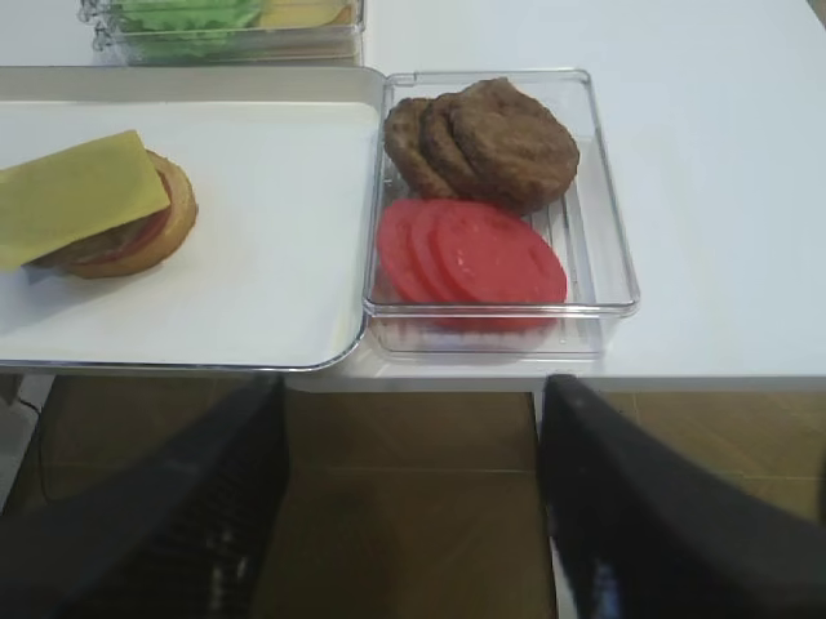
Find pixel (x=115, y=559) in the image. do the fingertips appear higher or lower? Higher.
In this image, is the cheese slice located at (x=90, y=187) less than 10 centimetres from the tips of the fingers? No.
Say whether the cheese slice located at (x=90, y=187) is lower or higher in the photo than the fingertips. Higher.
